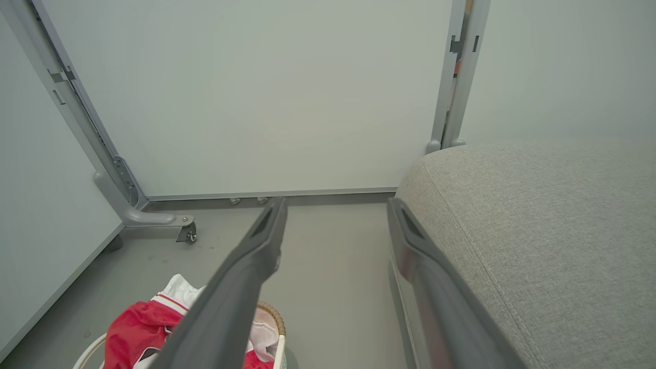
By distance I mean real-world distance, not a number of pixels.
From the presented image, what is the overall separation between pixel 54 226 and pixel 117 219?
0.567 ft

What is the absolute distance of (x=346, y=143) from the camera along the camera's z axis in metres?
0.738

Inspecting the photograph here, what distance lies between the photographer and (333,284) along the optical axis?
2.040 ft

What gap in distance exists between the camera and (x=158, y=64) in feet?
2.060

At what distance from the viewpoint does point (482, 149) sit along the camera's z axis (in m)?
0.422

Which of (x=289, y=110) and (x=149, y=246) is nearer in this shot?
(x=289, y=110)

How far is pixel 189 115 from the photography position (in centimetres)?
70.1

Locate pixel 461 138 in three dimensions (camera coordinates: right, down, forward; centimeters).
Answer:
(38.6, -13.2, 71.7)

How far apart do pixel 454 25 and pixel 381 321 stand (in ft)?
2.273

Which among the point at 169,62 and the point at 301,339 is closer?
the point at 301,339

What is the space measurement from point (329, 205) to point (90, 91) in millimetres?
773

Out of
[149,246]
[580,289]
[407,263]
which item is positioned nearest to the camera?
[407,263]

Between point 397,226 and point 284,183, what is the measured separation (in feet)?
2.446

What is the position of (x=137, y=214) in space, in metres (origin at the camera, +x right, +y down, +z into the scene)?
(-0.570, 0.092, 0.738)

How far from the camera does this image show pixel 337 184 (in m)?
0.816

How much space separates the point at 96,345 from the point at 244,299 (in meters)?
0.504

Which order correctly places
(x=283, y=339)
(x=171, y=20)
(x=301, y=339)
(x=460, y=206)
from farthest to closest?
(x=171, y=20), (x=301, y=339), (x=283, y=339), (x=460, y=206)

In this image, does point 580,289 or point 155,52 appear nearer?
point 580,289

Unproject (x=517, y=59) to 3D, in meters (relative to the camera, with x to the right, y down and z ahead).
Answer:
(0.471, -0.309, 0.602)

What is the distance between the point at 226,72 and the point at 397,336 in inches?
28.93

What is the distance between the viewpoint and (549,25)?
55.9 centimetres

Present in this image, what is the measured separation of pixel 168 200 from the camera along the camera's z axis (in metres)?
0.872

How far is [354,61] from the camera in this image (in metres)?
0.619
